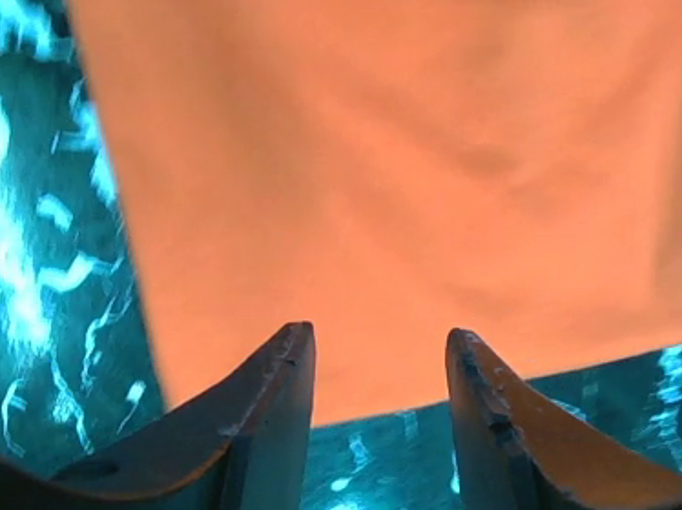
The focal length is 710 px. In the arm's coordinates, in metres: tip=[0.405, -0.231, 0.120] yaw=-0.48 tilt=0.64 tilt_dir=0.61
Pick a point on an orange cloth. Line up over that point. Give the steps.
Orange cloth: at (409, 55)
Spot straight below the gripper: (296, 236)
Error right in the image: about 0.037 m
Error up in the image: about 0.055 m
Image right, in the arm's axes = (cos(yaw), sin(yaw)) = (cos(-0.48), sin(-0.48)) = (0.887, -0.462)
Image up, in the arm's axes = (-sin(yaw), cos(yaw)) = (0.462, 0.887)
Move = error right * image right + error up * image up = 0.037 * (0.887, -0.462) + 0.055 * (0.462, 0.887) = (0.058, 0.032) m
Goal = tip + move = (0.405, -0.231) + (0.058, 0.032) = (0.463, -0.199) m
Length of the move = sqrt(0.058^2 + 0.032^2) = 0.066 m
Lined up before moving (within 0.02 m)? 0.066 >= 0.02, so no
